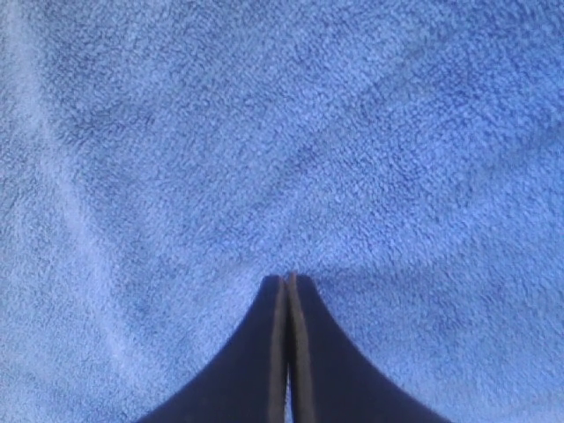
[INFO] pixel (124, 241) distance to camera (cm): 12.5
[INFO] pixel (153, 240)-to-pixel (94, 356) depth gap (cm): 2.0
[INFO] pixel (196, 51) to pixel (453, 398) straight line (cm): 11.3
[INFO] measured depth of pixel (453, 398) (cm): 11.7
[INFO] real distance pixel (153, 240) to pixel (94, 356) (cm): 4.9
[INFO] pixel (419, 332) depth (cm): 11.4
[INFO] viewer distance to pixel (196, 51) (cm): 11.0
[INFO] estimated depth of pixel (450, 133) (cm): 10.5
